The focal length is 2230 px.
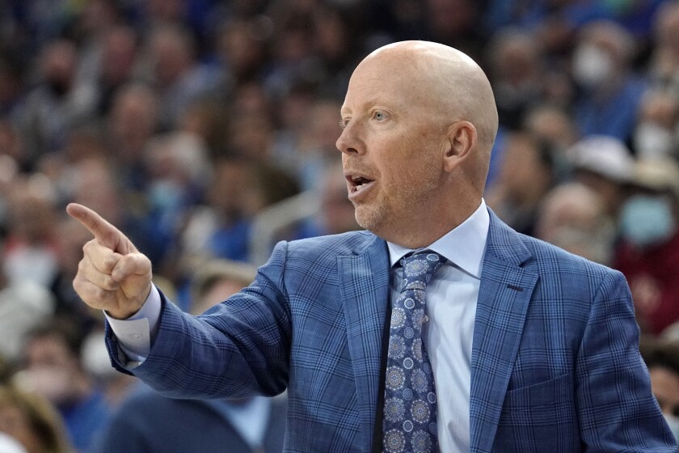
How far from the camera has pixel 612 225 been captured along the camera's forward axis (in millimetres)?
10453

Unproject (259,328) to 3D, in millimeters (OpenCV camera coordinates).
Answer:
(-165, 210, 4590)

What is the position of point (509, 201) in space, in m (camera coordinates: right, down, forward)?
(0.84, -0.12, 11.06)

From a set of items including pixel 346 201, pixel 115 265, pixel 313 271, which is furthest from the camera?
pixel 346 201

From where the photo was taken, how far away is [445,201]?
4.71 meters

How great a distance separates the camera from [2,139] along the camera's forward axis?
62.0ft

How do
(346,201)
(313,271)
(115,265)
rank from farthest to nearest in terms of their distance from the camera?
1. (346,201)
2. (313,271)
3. (115,265)

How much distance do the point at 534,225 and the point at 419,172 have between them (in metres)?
6.03

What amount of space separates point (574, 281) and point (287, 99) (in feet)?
39.3

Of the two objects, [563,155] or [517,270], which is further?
[563,155]

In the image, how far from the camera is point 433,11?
53.0ft

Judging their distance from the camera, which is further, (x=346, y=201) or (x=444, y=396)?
(x=346, y=201)

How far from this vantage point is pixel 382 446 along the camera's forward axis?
4402 mm

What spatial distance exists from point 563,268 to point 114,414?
2.82 m

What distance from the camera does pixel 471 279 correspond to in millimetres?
4664

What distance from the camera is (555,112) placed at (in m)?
12.7

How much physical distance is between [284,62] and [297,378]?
44.0 feet

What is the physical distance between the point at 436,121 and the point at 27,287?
874 cm

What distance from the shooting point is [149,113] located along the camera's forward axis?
17906mm

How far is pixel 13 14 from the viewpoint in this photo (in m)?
23.5

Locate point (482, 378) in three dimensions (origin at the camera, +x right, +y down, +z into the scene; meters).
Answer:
(0.28, 0.30, 4.34)

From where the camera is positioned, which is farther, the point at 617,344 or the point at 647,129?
the point at 647,129

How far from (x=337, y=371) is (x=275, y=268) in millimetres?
389
